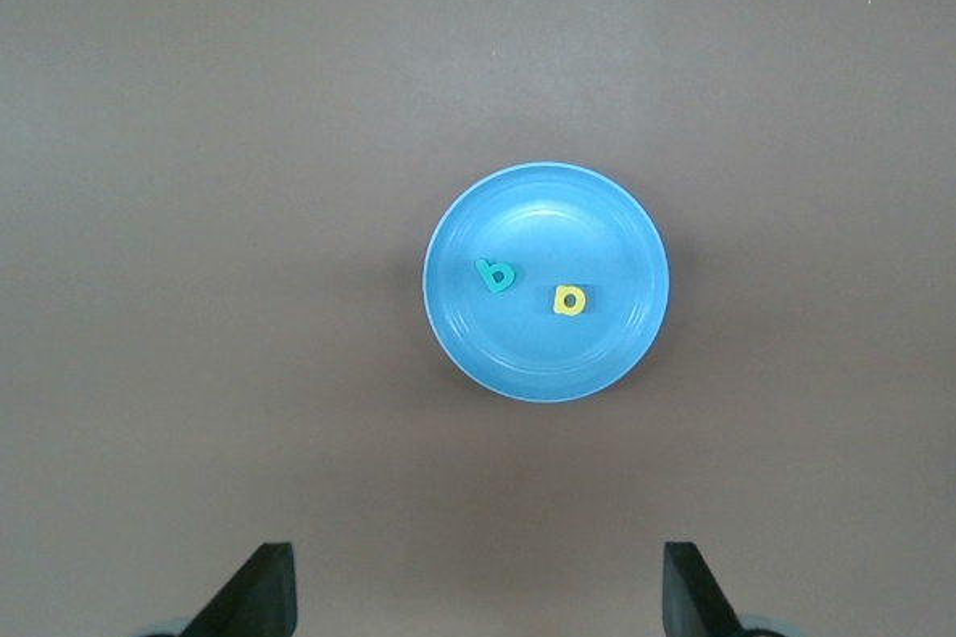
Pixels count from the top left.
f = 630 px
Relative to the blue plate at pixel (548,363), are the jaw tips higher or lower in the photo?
lower
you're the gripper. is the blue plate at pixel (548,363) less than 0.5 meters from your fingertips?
yes
